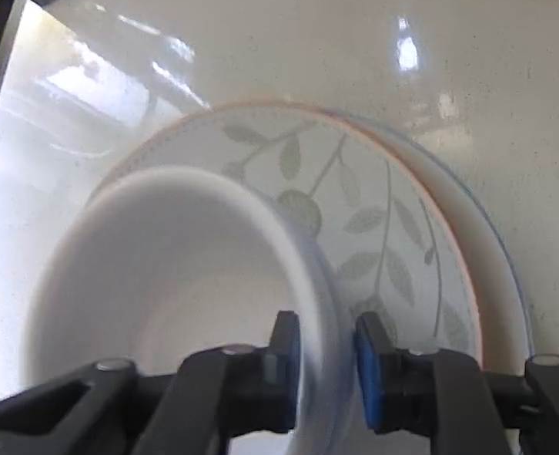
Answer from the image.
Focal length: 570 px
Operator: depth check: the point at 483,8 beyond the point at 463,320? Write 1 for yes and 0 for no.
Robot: 1
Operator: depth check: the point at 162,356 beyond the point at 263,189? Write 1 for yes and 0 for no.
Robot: 0
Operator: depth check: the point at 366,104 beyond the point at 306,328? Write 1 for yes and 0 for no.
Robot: 1
